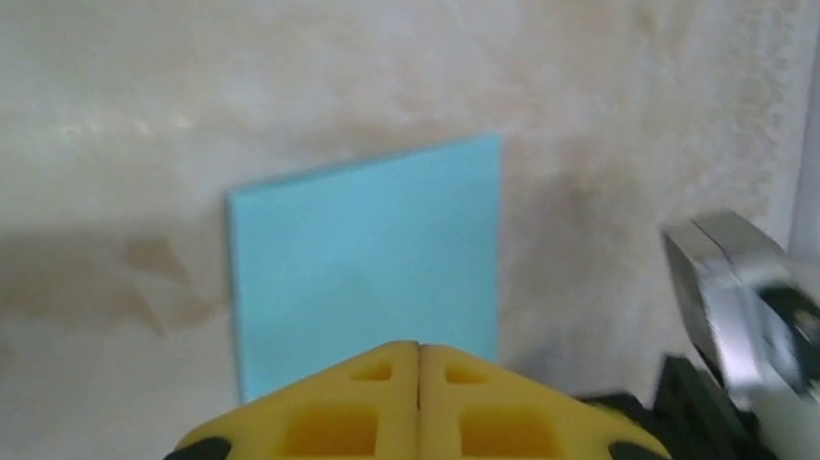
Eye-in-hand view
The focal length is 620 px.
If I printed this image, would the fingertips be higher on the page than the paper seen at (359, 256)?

no

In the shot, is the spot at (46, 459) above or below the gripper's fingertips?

below

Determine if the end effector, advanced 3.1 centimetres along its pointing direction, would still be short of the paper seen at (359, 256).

yes

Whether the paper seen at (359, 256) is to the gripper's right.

no

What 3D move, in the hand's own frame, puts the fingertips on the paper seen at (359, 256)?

1.5 centimetres to the left, then 2.2 centimetres down, then 6.2 centimetres forward

